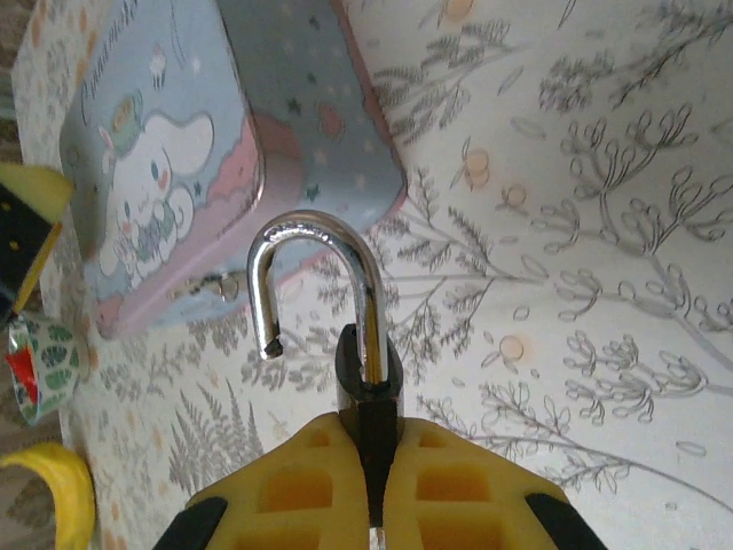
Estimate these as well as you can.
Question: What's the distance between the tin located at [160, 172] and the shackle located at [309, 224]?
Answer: roughly 12.7 cm

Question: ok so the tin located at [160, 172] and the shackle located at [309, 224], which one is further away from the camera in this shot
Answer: The more distant is the tin.

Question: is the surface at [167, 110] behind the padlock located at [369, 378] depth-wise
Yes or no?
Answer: Yes.

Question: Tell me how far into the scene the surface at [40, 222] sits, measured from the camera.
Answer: It's roughly 19.6 cm from the lens.

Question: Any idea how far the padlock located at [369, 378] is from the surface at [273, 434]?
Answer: 20.8 cm or so.

